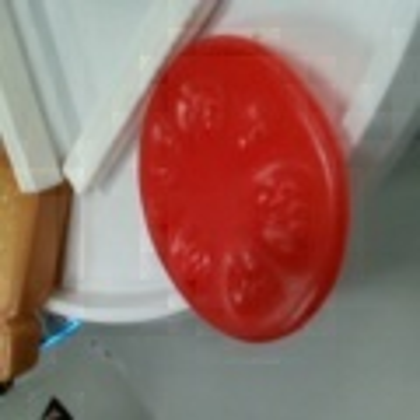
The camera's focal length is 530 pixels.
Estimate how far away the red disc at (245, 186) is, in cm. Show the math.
Real span ~ 6.4 cm
Edges: (245, 43), (245, 337)
Apparent span = 337 - 43 = 294 px
Depth = focal length * real span / apparent span = 530 * 6.4 / 294 = 11.5 cm
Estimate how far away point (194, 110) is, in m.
0.12
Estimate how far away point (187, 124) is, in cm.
12.5
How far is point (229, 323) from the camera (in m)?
0.12
